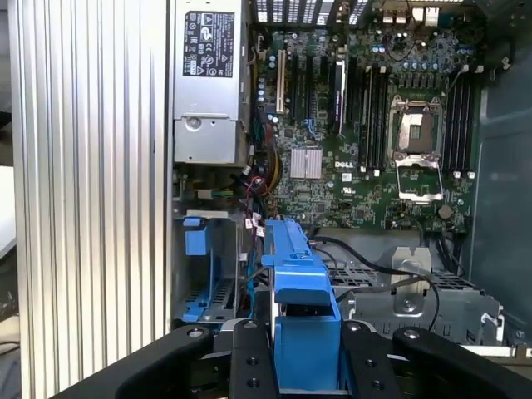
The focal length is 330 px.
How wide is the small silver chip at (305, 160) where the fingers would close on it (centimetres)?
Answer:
It measures about 4.4 centimetres.
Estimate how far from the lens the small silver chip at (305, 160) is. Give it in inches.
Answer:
Around 19.0 inches.
